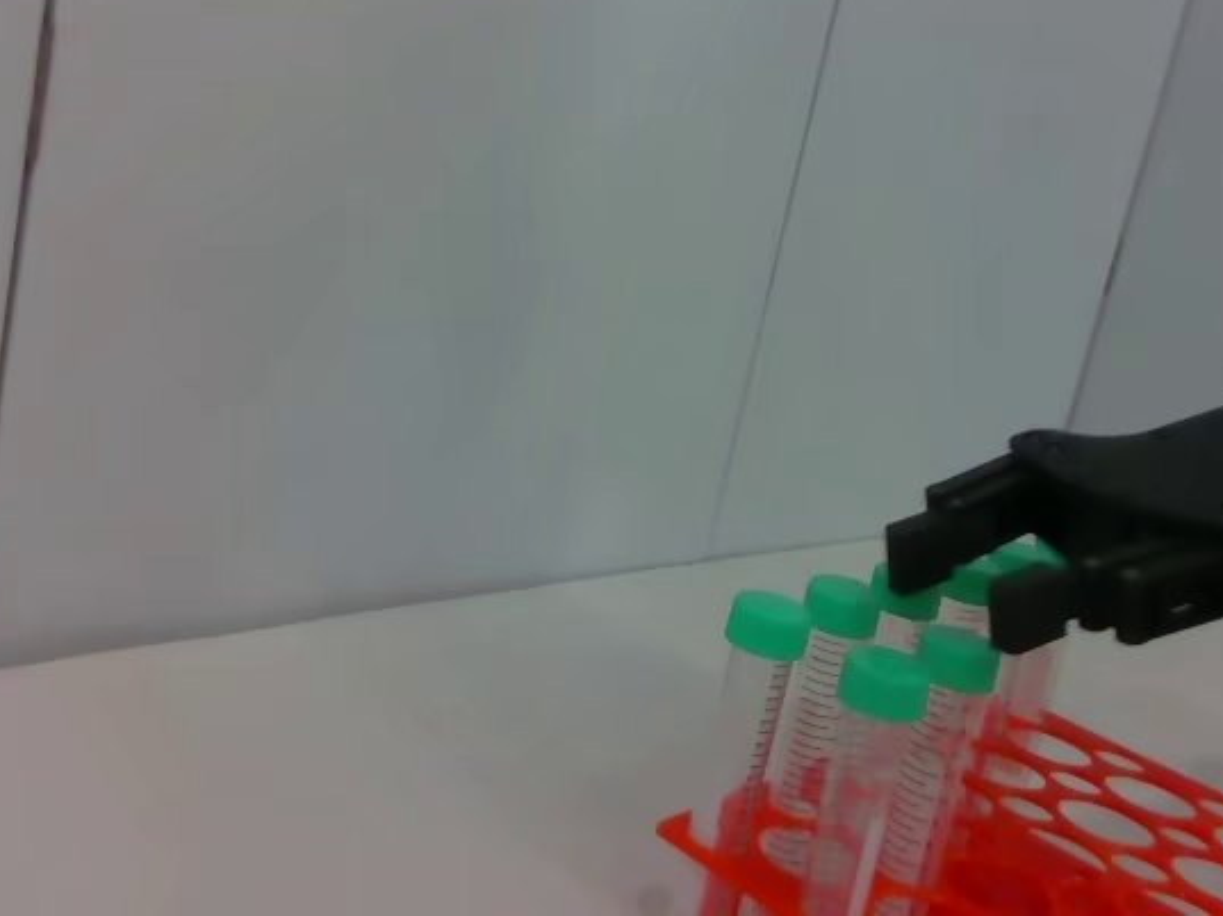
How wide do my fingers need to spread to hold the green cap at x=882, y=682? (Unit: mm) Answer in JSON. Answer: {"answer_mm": 20}
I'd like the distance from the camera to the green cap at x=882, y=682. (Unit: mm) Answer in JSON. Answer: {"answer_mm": 324}
